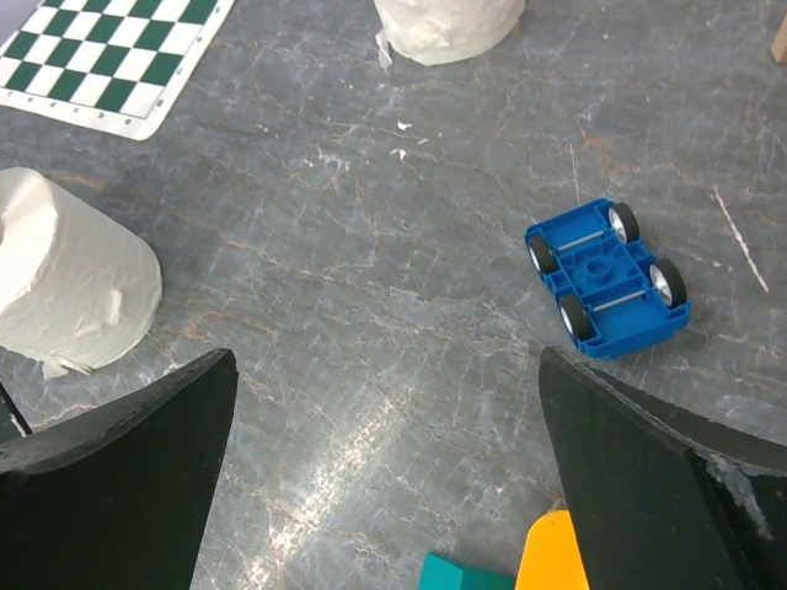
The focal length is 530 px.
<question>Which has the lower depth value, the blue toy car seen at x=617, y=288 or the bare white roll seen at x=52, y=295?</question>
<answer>Of the blue toy car seen at x=617, y=288 and the bare white roll seen at x=52, y=295, the shallower in depth is the blue toy car.</answer>
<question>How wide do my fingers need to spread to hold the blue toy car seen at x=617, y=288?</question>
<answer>A grasp on the blue toy car seen at x=617, y=288 requires a jaw opening of about 5.8 cm.</answer>
